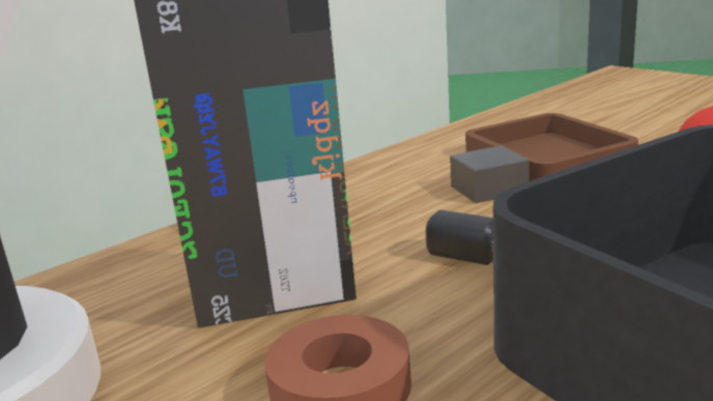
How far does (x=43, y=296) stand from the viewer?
1.207 feet

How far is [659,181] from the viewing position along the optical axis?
395 mm

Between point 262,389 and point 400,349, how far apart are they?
69 mm

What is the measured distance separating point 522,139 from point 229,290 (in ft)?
1.167

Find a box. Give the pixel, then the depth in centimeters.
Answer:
(251, 140), 36.3 centimeters

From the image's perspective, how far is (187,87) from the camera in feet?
1.140

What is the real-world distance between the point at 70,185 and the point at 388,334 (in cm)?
54.8

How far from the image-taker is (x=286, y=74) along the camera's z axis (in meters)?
0.355

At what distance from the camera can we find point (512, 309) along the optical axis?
319mm

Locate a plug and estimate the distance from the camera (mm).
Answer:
(460, 236), 428 mm

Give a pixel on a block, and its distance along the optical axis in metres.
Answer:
(487,172), 0.518 metres

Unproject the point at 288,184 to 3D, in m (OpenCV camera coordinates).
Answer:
(-0.035, -0.008, 0.375)

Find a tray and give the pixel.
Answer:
(550, 141)

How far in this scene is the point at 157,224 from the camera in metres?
0.855

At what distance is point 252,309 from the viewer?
0.396 metres

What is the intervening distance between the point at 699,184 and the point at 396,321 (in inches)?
7.79

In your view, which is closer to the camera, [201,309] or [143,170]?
[201,309]

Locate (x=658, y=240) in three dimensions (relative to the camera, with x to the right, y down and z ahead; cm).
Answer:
(17.6, 2.4, 41.0)

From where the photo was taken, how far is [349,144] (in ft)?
3.394
